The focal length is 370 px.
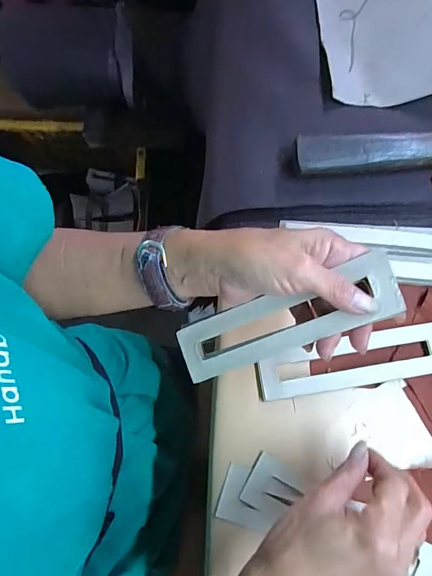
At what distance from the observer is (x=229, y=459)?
0.932 feet

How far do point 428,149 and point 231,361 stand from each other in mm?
251

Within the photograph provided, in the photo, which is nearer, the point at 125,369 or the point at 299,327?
the point at 299,327

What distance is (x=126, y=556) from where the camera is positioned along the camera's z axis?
1.140ft

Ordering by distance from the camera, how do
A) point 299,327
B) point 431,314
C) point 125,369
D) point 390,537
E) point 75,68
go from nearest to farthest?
1. point 390,537
2. point 299,327
3. point 431,314
4. point 125,369
5. point 75,68

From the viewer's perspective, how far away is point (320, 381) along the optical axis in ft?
0.958

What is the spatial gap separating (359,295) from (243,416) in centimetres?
14.2

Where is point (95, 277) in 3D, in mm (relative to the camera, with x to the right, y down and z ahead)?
(-82, -4, 271)

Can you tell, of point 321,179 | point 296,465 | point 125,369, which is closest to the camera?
point 296,465

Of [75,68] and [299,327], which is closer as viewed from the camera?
[299,327]

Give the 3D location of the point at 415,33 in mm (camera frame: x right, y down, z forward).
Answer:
(190, -234, 361)

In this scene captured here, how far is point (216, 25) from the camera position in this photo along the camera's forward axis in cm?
62.6

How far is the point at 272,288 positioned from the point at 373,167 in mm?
181

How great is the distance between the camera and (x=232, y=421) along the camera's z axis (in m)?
0.295

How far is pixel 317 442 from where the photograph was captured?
0.921 ft

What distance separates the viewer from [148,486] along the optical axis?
366mm

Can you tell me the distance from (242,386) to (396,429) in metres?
0.133

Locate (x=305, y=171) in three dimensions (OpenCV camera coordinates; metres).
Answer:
(0.080, -0.096, 0.326)

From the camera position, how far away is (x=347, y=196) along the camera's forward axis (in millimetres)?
337

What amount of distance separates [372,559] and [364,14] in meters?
0.464

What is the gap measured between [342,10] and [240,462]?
437mm

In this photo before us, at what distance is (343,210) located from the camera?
33.8cm

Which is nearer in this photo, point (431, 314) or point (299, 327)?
point (299, 327)
